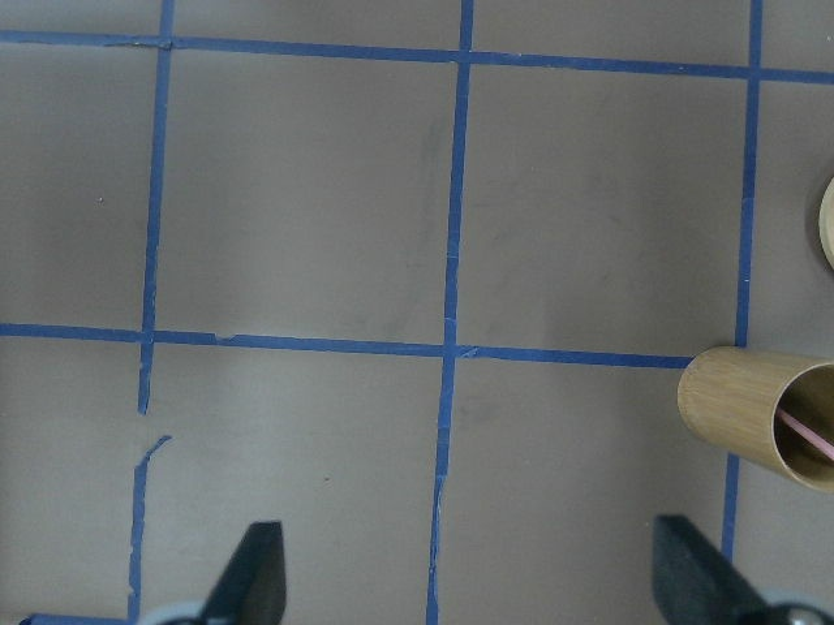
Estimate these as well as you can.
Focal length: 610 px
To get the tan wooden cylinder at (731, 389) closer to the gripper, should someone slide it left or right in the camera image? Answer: Left.
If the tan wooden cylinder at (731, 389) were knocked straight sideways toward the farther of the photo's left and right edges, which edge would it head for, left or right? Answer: Left.
